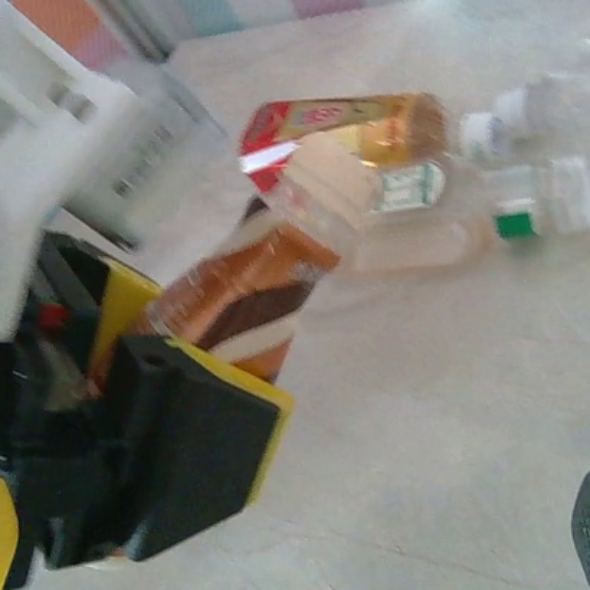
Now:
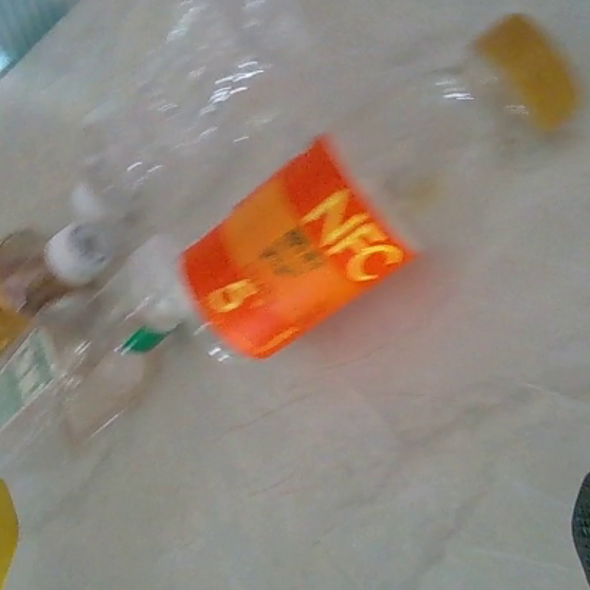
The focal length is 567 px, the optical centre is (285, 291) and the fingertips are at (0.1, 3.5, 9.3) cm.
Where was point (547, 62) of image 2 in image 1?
out of view
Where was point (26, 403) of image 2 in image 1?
[384, 208]
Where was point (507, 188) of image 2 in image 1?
out of view
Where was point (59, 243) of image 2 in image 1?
[480, 120]
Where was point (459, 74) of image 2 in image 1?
out of view
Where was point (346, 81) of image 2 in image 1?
out of view
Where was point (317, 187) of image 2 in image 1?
out of view
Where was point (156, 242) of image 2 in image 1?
[588, 159]
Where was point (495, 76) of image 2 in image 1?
out of view
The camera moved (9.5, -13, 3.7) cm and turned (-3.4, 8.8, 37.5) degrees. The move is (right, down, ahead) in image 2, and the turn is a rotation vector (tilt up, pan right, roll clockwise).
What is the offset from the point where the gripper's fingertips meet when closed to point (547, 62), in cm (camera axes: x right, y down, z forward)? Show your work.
Match in image 1: out of view, so can't triangulate
Depth ≈ 17.1 cm
Right of the camera = (x − centre x) × depth / focal length = (547 − 285) × 17.1 / 567 = 7.9 cm
Down from the camera = (y − centre y) × depth / focal length = (62 − 291) × 17.1 / 567 = -6.9 cm
From the fingertips = (right, down, depth) − fingertips = (7.9, -6.9, 17.1) − (0.1, 3.5, 9.3) = (7.8, -10.4, 7.8) cm
Is that point where the fingertips would close? no
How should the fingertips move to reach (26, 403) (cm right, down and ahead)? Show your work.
Match in image 1: (384, 208)
Lens distortion: small
Corrected for the turn = (384, 208) rotated by (3.4, -8.8, -37.5) degrees = (221, 160)
Shift in y = 160 − 403 = -243 px
Pixels from centre = 160 − 291 = -131 px
Depth = (focal length × move down − pixels from centre × move ahead) / shift = (567 × (-13) − (-131) × 3.7) / (-243) = (-7371 − (-484.7)) / (-243) = -6886.3 / (-243) = 28.3 cm
Right of the camera = (x − centre x) × depth / focal length = (26 − 285) × 28.3 / 567 = -12.9 cm
Down from the camera = (y − centre y) × depth / focal length = (403 − 291) × 28.3 / 567 = 5.6 cm
From the fingertips = (right, down, depth) − fingertips = (-12.9, 5.6, 28.3) − (0.1, 3.5, 9.3) = (-13.0, 2.1, 19.0) cm
Is that point where the fingertips would close? no
